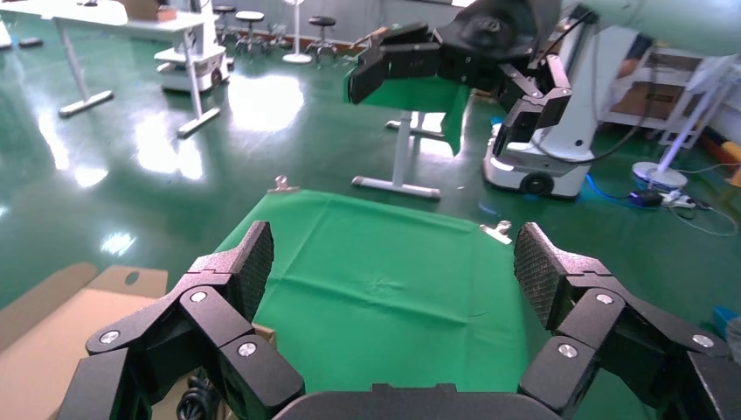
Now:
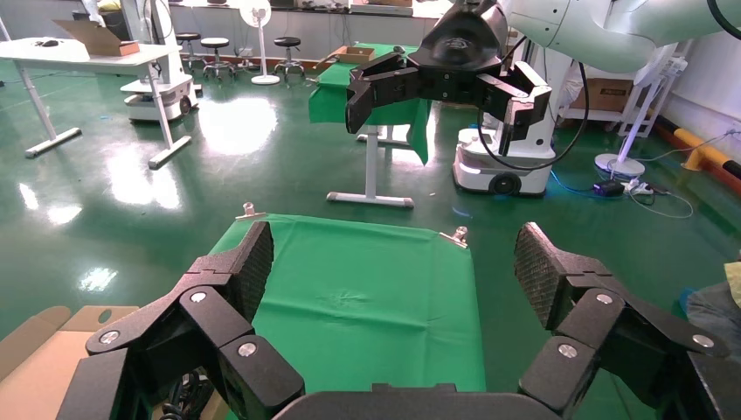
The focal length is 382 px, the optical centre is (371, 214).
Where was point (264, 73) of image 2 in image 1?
[296, 52]
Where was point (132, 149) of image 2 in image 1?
[161, 117]
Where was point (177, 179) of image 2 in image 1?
[203, 151]
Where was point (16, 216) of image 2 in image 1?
[45, 174]
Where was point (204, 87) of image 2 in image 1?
[235, 62]
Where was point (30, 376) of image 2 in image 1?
[54, 332]
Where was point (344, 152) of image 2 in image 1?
[373, 138]
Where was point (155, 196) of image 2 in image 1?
[179, 166]
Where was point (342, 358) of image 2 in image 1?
[376, 347]
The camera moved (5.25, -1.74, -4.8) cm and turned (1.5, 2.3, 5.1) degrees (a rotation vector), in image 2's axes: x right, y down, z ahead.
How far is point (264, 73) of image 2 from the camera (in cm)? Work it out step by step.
Same point in image 1: (296, 52)
Lens distortion: small
With the camera's turn undone = (296, 52) rotated by (-1.5, -2.3, -5.1) degrees = (267, 70)
Disparity in x = 267 - 264 = 3 px, too small to triangulate
Estimated depth ~ 472.3 cm
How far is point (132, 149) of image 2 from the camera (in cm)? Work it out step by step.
Same point in image 1: (161, 117)
Lens distortion: small
With the camera's turn undone = (161, 117) rotated by (-1.5, -2.3, -5.1) degrees = (134, 145)
Disparity in y = 145 - 149 = -4 px, too small to triangulate
Estimated depth ~ 292.4 cm
